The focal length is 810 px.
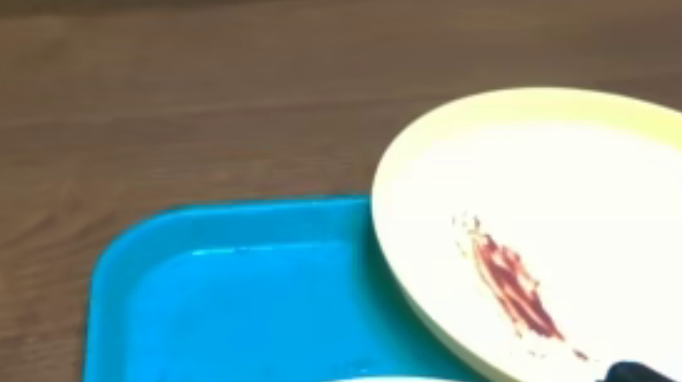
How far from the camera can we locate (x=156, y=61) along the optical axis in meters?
0.52

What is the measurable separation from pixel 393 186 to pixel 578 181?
0.300ft

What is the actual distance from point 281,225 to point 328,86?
0.15m

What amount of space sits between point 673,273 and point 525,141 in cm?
8.4

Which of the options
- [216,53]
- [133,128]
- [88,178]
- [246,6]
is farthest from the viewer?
[246,6]

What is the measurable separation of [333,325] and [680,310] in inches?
5.34

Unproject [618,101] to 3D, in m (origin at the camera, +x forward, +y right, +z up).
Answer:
(0.412, 0.129, 0.044)

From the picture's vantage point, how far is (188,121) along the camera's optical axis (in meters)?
0.46

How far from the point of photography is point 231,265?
36.0 centimetres

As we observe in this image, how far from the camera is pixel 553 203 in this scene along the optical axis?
0.39 metres

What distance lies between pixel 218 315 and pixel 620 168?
0.20 meters

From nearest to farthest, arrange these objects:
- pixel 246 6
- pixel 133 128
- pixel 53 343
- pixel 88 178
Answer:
pixel 53 343
pixel 88 178
pixel 133 128
pixel 246 6

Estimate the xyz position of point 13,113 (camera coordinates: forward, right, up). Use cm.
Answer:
(46.0, -19.5, 4.5)

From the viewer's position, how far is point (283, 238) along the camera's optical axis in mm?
372

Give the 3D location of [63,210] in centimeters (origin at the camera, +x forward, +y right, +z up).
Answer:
(38.8, -13.7, -1.1)

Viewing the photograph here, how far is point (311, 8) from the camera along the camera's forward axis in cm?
60.1

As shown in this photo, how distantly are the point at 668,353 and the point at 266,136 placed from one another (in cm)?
22.1

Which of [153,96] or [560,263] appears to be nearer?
[560,263]

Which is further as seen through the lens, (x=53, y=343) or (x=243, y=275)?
(x=243, y=275)

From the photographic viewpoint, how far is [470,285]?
347 millimetres

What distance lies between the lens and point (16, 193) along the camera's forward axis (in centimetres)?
39.8

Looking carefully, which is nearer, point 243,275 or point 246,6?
point 243,275

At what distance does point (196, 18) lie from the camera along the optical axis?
579mm
